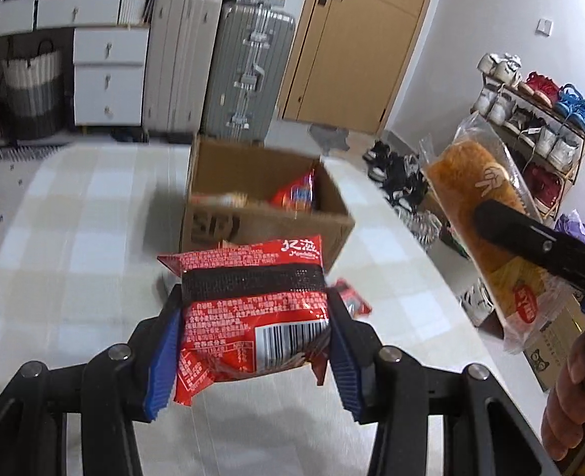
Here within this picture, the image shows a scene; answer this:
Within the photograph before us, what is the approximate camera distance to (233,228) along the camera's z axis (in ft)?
1.319

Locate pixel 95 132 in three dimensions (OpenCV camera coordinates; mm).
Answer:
(-1182, -627, 1544)

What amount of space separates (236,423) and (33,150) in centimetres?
182.5

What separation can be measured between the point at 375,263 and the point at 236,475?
399 mm

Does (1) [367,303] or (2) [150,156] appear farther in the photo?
(2) [150,156]

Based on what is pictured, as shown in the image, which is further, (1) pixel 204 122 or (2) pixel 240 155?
(1) pixel 204 122

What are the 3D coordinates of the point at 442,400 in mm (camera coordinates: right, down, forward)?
(41, 44, 68)

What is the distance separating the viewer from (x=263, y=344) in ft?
0.332

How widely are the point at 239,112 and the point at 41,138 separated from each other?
124.6 cm

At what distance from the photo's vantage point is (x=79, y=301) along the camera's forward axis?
1.050 ft

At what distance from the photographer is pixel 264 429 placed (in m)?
0.281

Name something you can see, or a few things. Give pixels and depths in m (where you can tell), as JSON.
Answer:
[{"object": "wooden door", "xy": [371, 7], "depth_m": 2.109}, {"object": "checked table", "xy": [88, 225], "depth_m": 0.411}, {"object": "red snack packet", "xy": [252, 315], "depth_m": 0.104}, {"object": "open cardboard box", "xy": [264, 219], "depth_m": 0.398}, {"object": "shoe rack", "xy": [538, 118]}]

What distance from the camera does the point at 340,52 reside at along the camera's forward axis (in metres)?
2.349

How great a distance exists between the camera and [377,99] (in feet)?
9.299

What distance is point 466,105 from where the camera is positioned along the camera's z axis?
2146 millimetres

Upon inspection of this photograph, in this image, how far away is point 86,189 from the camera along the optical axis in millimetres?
464

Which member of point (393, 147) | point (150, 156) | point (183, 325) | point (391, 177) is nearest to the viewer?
point (183, 325)

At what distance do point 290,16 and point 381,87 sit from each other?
5.208ft
